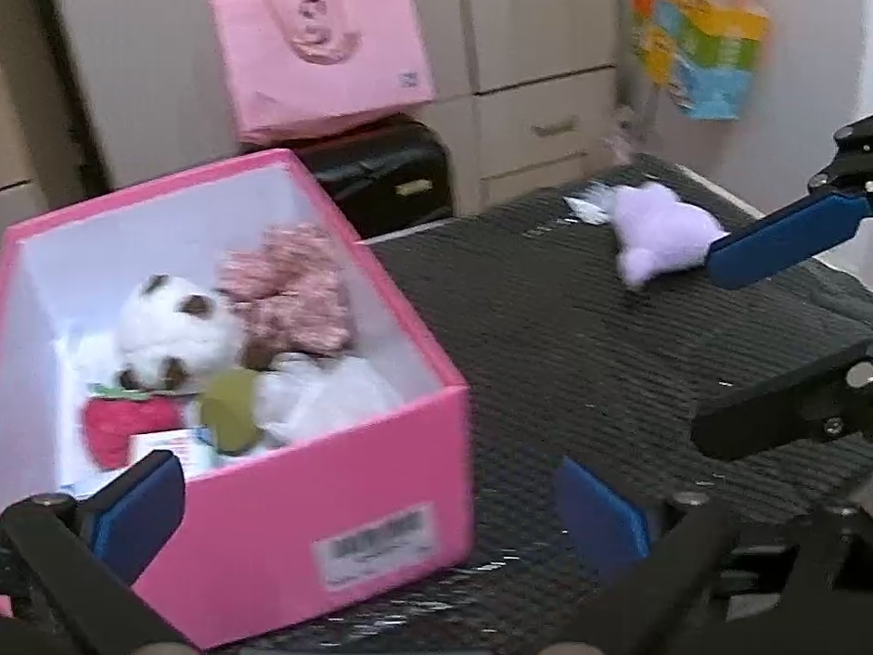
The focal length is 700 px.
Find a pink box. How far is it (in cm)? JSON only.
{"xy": [357, 468], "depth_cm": 24.3}
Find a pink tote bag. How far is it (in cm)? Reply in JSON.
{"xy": [324, 44], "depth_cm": 103.5}
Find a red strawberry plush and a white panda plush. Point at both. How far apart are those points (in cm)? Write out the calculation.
Red strawberry plush: pixel (121, 423), depth ≈ 35.8 cm
White panda plush: pixel (172, 327), depth ≈ 39.7 cm
Offset across the image ≈ 5.5 cm
Depth offset = 39.7 - 35.8 = 3.9 cm
Distance = √(offset across the image² + depth offset²) = √(5.5² + 3.9²) = 6.7 cm
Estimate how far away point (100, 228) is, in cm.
45.3
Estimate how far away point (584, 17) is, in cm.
126.5
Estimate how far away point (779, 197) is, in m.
0.971
